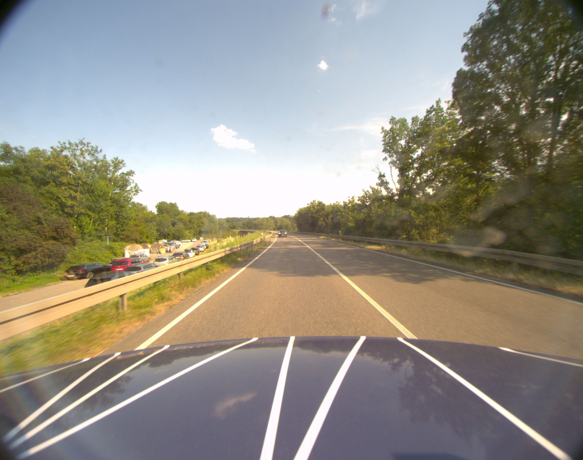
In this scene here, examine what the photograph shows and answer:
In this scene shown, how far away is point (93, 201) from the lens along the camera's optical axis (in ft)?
116

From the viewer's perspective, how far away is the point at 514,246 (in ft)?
24.2

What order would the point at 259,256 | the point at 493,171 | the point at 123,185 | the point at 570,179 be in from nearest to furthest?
the point at 570,179 < the point at 493,171 < the point at 259,256 < the point at 123,185

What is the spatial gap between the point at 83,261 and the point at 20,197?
8.35 metres

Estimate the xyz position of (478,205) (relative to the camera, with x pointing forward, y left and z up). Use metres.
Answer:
(10.35, -9.36, 1.22)

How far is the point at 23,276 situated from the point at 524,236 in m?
35.7

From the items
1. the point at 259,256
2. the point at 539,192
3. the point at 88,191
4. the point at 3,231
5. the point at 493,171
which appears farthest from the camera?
the point at 88,191

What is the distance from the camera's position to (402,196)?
18.7 meters

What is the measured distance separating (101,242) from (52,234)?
49.6 feet

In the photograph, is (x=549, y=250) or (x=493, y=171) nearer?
(x=549, y=250)

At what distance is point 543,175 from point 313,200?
5952 centimetres

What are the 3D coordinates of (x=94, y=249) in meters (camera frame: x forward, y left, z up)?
(29.67, 27.80, -2.80)

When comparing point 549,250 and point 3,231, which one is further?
point 3,231

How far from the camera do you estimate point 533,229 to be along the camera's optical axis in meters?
7.31

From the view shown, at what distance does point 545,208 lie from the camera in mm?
6999

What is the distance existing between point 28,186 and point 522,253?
4127cm

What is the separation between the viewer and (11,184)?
891 inches

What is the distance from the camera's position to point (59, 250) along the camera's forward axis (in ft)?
66.2

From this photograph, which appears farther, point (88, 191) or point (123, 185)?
point (123, 185)

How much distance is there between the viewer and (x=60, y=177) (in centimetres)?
3140

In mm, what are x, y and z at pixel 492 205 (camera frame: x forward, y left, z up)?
(9751, -9464, 1150)

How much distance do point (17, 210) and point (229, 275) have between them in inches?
1012

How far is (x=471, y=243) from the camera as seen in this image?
9478 millimetres
